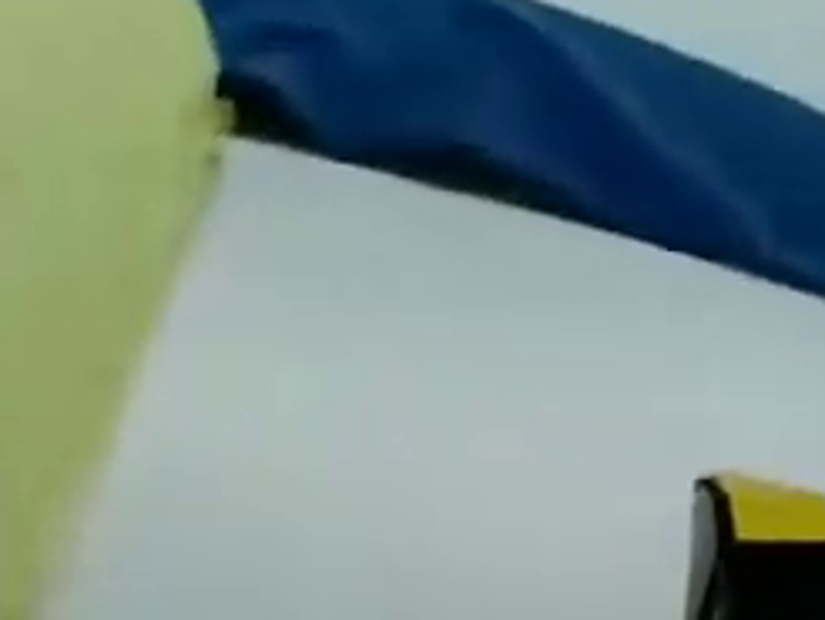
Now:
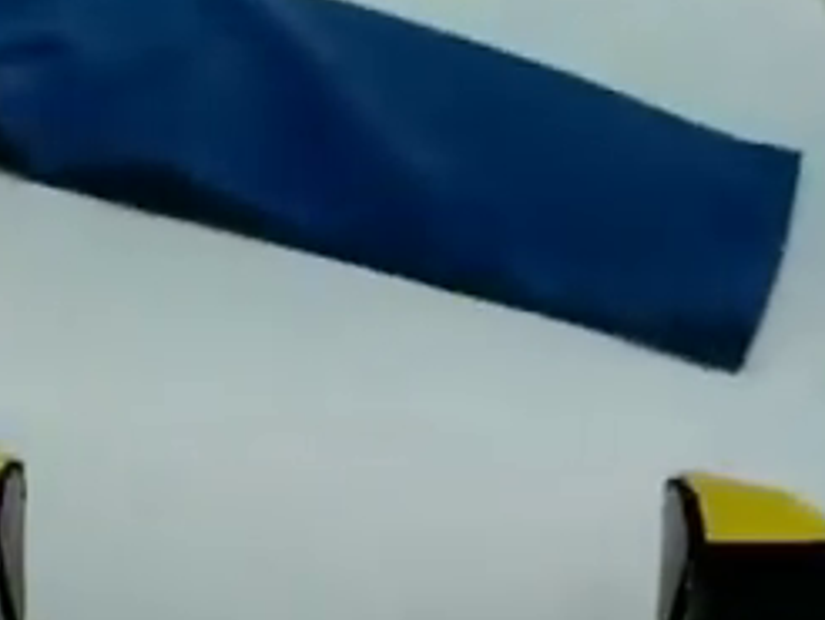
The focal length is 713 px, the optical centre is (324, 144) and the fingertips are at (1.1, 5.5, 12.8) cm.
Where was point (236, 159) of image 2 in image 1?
[522, 145]
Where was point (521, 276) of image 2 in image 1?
[768, 255]
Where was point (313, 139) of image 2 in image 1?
[584, 131]
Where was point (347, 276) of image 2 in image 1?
[637, 253]
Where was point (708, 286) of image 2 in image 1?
out of view
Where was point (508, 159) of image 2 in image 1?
[743, 158]
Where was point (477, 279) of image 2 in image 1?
[737, 257]
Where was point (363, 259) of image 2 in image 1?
[648, 238]
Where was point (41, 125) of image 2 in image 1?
[330, 105]
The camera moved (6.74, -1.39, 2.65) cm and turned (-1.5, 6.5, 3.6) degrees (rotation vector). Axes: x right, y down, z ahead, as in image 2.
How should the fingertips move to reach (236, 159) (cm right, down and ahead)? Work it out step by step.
Same point in image 1: (522, 145)
Lens distortion: small
Corrected for the turn = (522, 145) rotated by (1.5, -6.5, -3.6) degrees = (436, 117)
Disparity in x = 436 − 236 = 200 px
Pixels from centre = 436 − 324 = 112 px
Depth = (focal length × move right − pixels from centre × move ahead) ÷ disparity = (713 × 6.74 − 112 × 2.65) ÷ 200 = (4805.62 − 296.8) ÷ 200 = 4508.82 ÷ 200 = 22.5 cm
Right of the camera = (x − centre x) × depth ÷ focal length = (236 − 324) × 22.5 ÷ 713 = -2.8 cm
Down from the camera = (y − centre y) × depth ÷ focal length = (159 − 144) × 22.5 ÷ 713 = 0.5 cm
Offset = (right, down, depth) − fingertips = (-2.8, 0.5, 22.5) − (1.1, 5.5, 12.8) = (-3.9, -5.0, 9.7) cm
If I closed now, would that point be between the fingertips? no
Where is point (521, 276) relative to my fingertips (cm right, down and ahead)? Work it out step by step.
Same point in image 1: (768, 255)
Lens distortion: too large to triangulate
Depth ≈ 18.1 cm
Right of the camera ≈ 5.2 cm
Down from the camera ≈ 3.5 cm
Offset = (right, down, depth) − fingertips = (5.2, 3.5, 18.1) − (1.1, 5.5, 12.8) = (4.1, -2.0, 5.3) cm
If I closed now, would that point be between the fingertips? no
